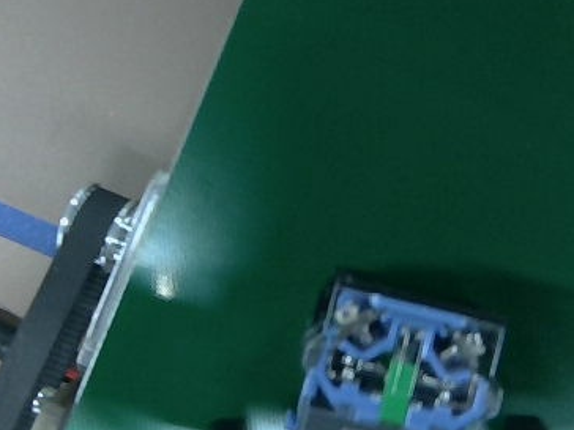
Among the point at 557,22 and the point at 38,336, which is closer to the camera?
the point at 557,22

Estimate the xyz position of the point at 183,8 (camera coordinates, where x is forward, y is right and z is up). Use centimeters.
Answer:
(22.9, -3.2, 6.5)

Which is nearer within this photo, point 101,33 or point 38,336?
point 38,336

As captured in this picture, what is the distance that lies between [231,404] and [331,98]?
0.231 feet

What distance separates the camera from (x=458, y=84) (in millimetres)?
153

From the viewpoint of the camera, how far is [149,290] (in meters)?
0.162

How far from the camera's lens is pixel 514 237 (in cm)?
15.5

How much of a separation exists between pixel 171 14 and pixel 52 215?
0.074 meters

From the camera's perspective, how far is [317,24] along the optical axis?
6.09 inches

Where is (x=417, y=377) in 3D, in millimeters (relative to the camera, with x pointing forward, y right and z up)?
(140, 25, -31)

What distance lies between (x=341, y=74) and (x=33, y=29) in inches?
4.85

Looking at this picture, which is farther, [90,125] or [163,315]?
[90,125]

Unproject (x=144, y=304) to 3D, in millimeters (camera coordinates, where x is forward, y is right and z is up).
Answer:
(162, -31, -20)

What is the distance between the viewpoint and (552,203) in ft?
0.504

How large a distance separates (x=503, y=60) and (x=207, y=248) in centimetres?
7.5

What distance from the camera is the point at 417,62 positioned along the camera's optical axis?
0.504 ft

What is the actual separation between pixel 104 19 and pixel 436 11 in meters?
0.120

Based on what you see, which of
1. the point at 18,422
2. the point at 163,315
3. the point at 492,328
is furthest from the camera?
the point at 18,422

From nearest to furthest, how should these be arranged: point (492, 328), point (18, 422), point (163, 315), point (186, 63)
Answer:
point (492, 328), point (163, 315), point (18, 422), point (186, 63)

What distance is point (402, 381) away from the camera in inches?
5.47

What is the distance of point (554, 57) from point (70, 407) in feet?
0.429

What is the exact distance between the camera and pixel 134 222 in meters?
0.169

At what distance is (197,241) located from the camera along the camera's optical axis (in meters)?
0.160
